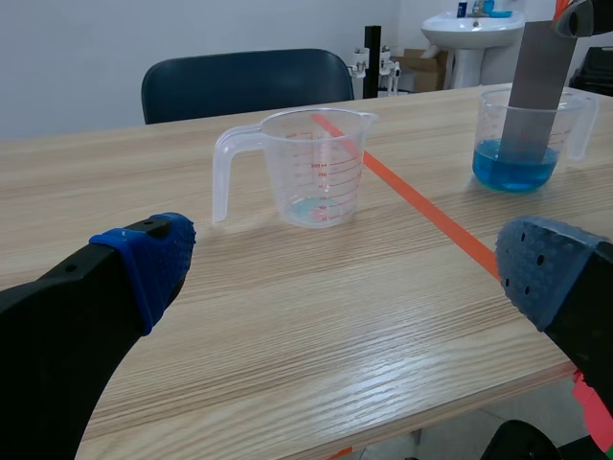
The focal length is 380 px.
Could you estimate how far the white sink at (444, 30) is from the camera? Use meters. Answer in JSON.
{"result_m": 2.233}
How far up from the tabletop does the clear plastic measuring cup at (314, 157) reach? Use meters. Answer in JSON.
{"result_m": 0.087}
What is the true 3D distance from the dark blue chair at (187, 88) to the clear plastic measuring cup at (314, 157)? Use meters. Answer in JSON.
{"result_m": 0.563}
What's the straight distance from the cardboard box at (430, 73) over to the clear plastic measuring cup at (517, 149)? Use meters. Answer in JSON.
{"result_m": 2.445}
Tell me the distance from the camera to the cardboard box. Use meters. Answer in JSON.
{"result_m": 2.497}
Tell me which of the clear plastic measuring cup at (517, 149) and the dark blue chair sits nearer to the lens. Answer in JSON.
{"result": "clear plastic measuring cup"}
